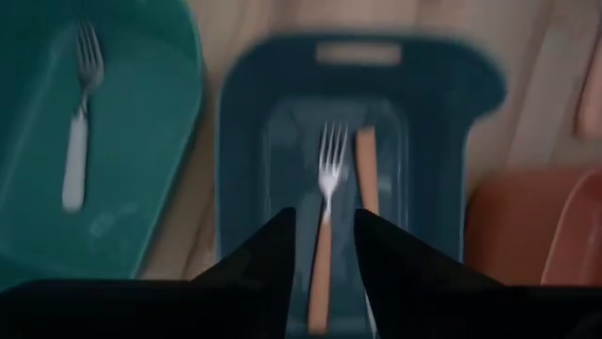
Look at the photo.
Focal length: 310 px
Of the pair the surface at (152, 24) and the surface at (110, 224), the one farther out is the surface at (110, 224).
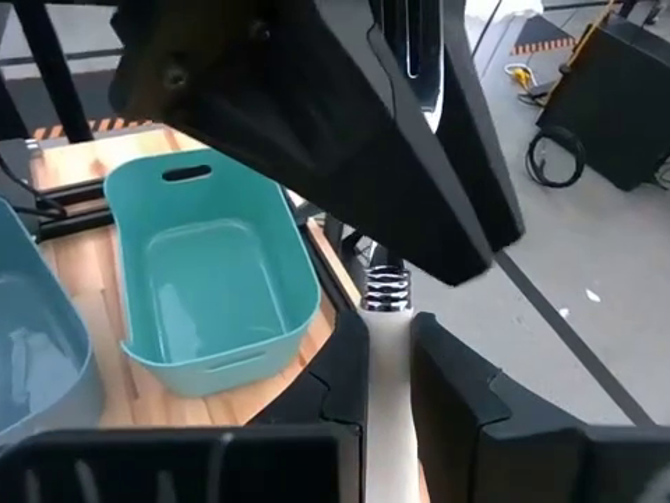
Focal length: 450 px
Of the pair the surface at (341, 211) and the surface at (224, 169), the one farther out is the surface at (224, 169).
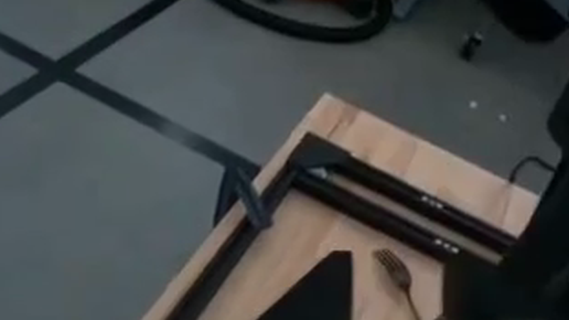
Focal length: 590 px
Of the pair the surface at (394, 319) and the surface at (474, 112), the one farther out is the surface at (474, 112).
